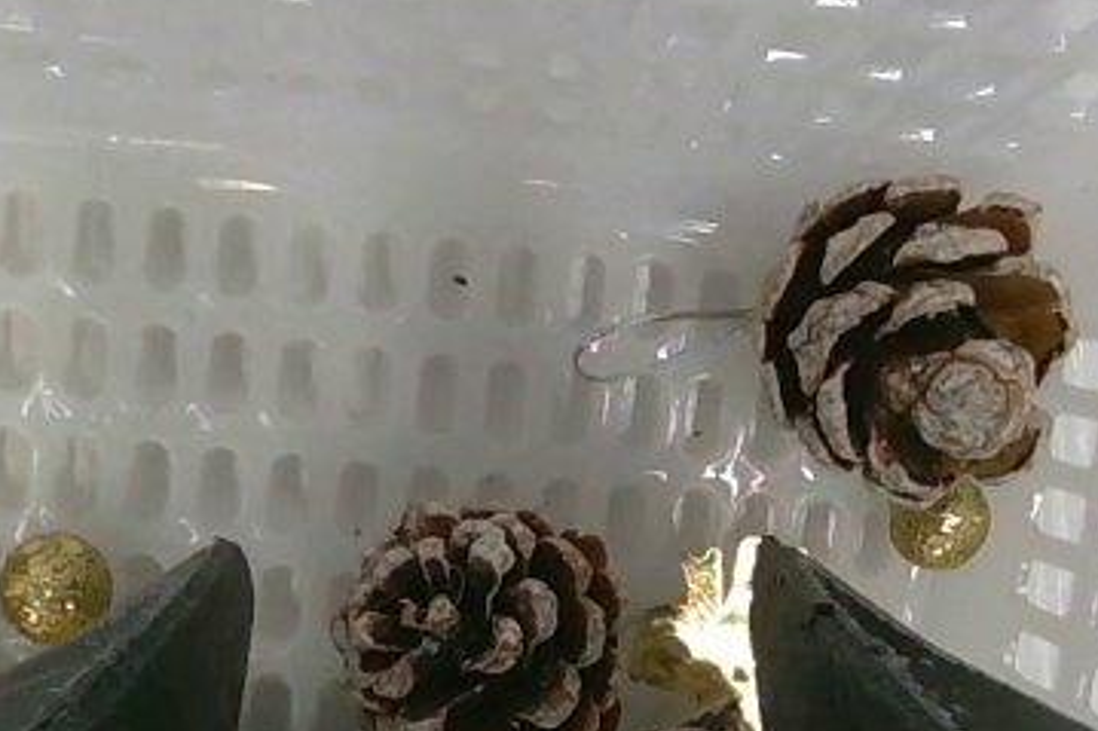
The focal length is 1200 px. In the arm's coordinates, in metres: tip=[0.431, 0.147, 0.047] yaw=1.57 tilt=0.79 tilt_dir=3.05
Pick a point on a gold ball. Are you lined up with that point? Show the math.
Gold ball: pixel (943, 536)
Spot straight below the gripper: (501, 573)
Error right in the image ≈ 0.063 m
Error up in the image ≈ 0.001 m
Image right, in the arm's axes = (cos(yaw), sin(yaw)) = (cos(1.57), sin(1.57)) = (0.001, 1.000)
Image up, in the arm's axes = (-sin(yaw), cos(yaw)) = (-1.000, 0.001)
Move = error right × image right + error up × image up = 0.063 × (0.001, 1.000) + 0.001 × (-1.000, 0.001) = (-0.001, 0.063) m
New position = tip + move = (0.431, 0.147) + (-0.001, 0.063) = (0.430, 0.210) m
Length of the move = √((-0.001)² + 0.063²) = 0.063 m
Lined up (within 0.02 m)? 0.063 ≥ 0.02, so no
